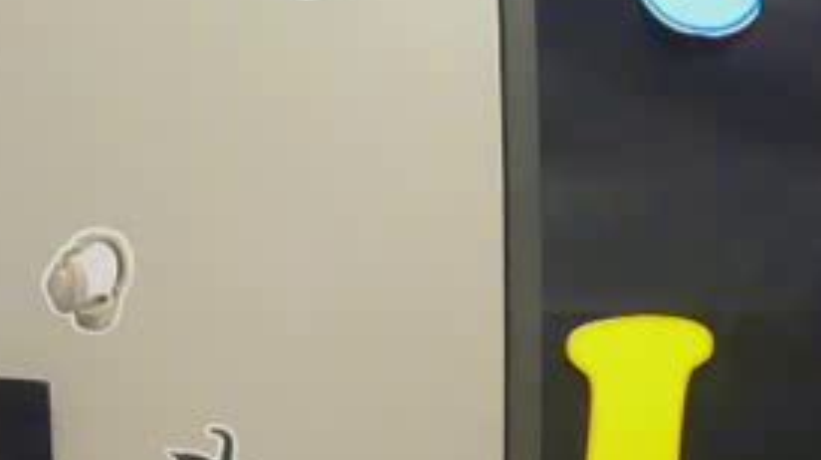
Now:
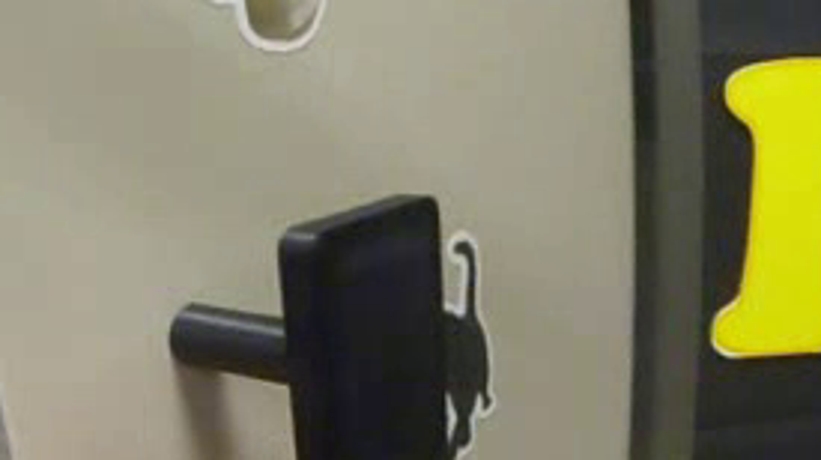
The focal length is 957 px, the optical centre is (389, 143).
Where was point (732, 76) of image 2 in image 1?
[574, 332]
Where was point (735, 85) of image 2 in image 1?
[576, 340]
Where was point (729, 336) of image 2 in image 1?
out of view
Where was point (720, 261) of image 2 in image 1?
out of view
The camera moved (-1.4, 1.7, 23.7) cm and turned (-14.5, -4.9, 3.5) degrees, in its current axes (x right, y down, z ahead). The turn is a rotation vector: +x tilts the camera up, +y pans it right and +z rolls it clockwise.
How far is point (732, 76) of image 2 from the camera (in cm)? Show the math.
Match in image 1: (574, 332)
Lens distortion: too large to triangulate
Depth ~ 94.2 cm
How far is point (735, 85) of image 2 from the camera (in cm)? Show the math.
Match in image 1: (576, 340)
Lens distortion: too large to triangulate
Depth ~ 94.4 cm
